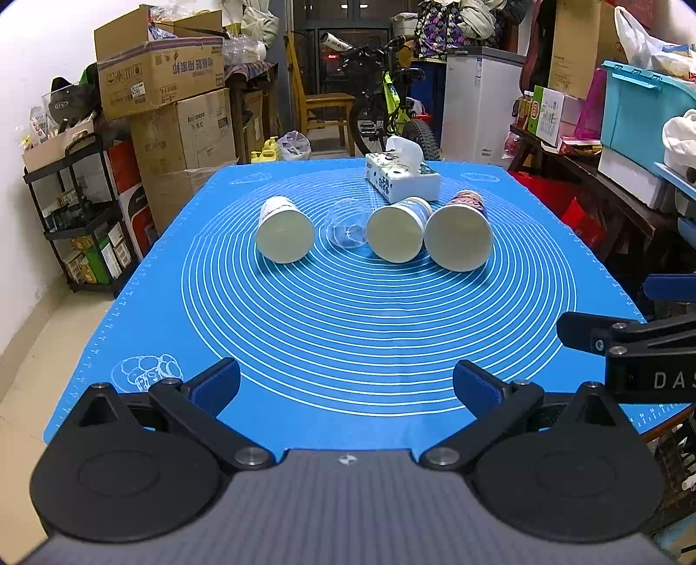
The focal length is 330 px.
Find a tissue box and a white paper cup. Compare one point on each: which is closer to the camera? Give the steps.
Tissue box: pixel (397, 183), depth ~ 48.8 cm
White paper cup: pixel (397, 226), depth ~ 36.1 cm
Comparison: 36.1 < 48.8
Answer: white paper cup
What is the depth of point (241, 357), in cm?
27.6
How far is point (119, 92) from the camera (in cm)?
71.4
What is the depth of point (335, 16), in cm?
231.6
